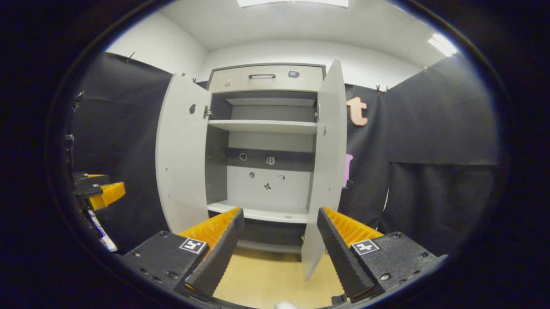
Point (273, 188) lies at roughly 46 centimeters from the camera.
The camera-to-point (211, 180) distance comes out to 38 centimeters.
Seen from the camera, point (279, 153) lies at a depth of 45 centimeters.
